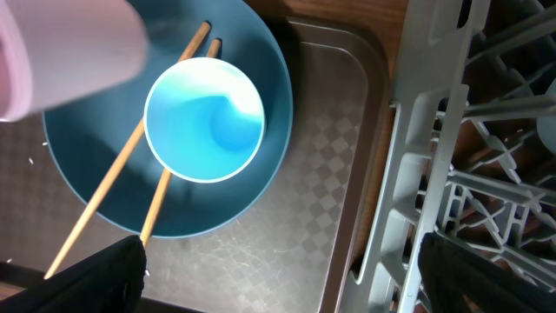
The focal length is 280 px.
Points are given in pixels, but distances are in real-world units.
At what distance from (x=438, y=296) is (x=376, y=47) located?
21.2cm

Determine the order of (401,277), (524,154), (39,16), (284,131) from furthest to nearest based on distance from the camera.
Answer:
(524,154), (284,131), (401,277), (39,16)

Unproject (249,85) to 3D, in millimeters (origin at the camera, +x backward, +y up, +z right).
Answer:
(-171, 42, -16)

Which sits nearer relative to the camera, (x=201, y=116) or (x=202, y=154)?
(x=202, y=154)

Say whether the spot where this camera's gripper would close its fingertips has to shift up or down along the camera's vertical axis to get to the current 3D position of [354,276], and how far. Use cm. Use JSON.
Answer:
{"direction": "down", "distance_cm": 6.8}

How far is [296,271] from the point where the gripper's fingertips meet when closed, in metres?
0.19

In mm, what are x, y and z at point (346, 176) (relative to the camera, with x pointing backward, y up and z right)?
(-254, -19, 64)

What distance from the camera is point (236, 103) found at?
254mm

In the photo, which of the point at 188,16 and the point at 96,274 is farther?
the point at 188,16

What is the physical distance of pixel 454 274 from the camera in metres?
0.07

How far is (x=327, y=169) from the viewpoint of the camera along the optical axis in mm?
255

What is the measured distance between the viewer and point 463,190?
0.23 meters

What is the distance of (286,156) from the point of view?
10.15 inches

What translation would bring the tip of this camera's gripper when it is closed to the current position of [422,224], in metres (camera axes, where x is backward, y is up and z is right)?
(-0.060, -0.004, 0.081)

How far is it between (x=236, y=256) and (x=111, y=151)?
0.15 metres

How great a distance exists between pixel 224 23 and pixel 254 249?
0.20 metres

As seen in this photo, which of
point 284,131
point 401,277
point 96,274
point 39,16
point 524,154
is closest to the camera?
point 96,274

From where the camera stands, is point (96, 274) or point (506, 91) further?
point (506, 91)

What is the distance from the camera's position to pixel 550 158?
0.746ft

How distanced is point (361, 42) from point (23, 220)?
37.7cm

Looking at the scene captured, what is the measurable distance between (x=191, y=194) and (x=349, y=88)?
172 mm

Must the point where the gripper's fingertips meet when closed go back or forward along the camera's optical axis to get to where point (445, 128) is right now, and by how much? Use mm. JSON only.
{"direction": "forward", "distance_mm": 55}

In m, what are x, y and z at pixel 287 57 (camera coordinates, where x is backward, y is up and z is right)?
(-0.251, 0.087, 0.010)

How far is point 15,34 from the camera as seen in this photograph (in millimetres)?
130

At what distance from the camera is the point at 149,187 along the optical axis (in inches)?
10.41

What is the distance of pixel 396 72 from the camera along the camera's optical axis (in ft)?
0.78

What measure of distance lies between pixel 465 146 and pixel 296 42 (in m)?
0.17
